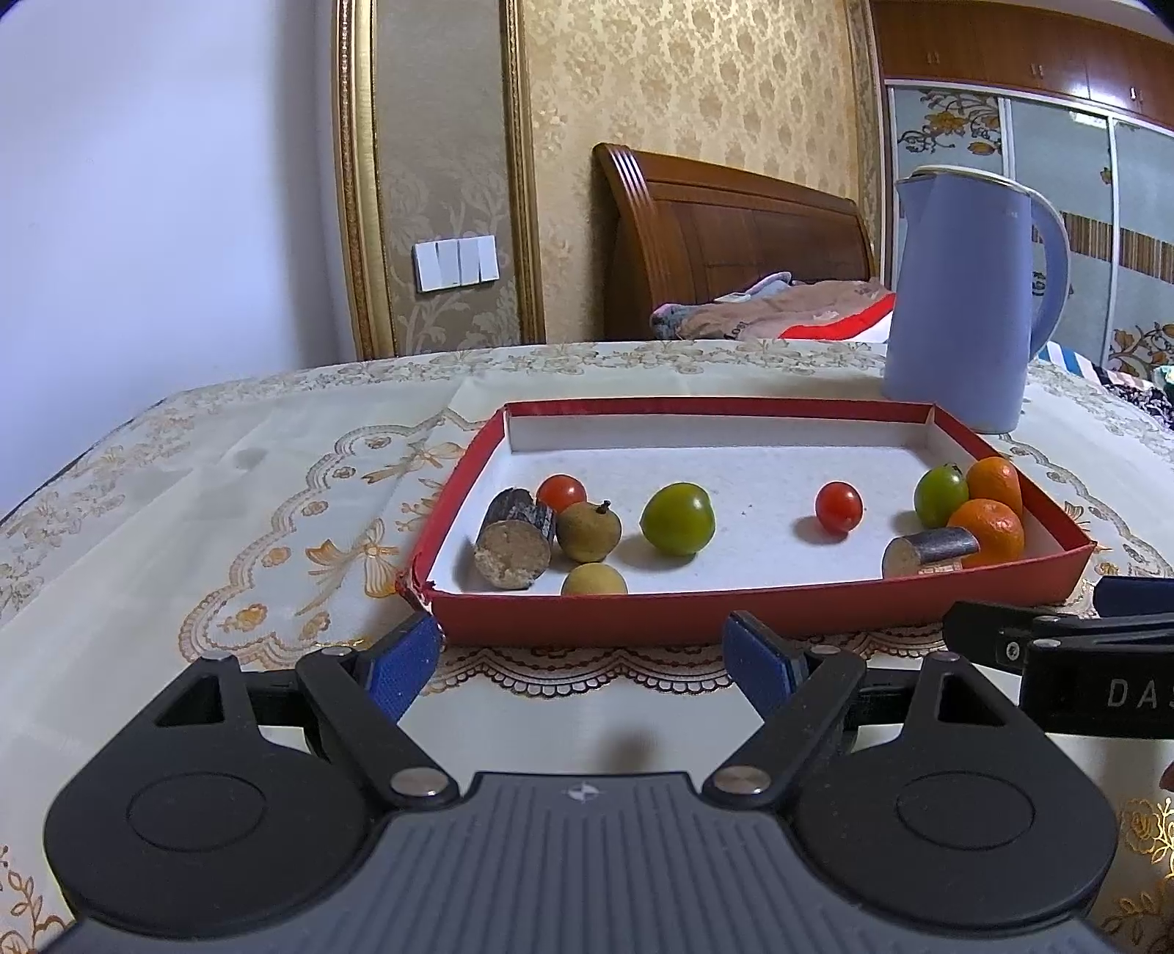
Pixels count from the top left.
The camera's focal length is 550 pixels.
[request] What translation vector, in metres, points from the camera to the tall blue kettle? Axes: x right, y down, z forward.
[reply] [0.328, -0.135, 0.369]
